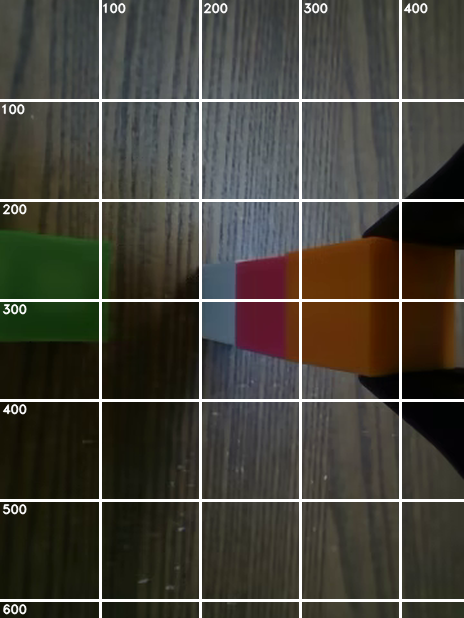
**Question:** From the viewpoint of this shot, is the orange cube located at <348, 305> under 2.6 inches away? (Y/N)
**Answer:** N

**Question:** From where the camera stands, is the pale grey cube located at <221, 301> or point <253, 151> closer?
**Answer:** pale grey cube located at <221, 301>

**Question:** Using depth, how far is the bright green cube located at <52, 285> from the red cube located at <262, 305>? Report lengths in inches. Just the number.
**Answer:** 2.1

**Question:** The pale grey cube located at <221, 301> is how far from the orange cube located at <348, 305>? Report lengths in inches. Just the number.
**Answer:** 2.2

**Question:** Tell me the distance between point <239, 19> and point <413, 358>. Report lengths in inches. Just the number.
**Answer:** 5.4

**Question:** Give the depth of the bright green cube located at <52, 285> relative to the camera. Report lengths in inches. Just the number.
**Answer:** 4.0

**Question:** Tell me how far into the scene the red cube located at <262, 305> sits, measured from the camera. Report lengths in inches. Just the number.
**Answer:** 4.3

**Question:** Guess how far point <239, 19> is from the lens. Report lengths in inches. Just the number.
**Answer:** 5.9

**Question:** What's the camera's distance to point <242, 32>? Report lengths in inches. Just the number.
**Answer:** 5.9

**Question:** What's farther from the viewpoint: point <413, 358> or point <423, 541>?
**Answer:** point <423, 541>

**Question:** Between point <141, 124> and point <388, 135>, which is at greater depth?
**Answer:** point <388, 135>

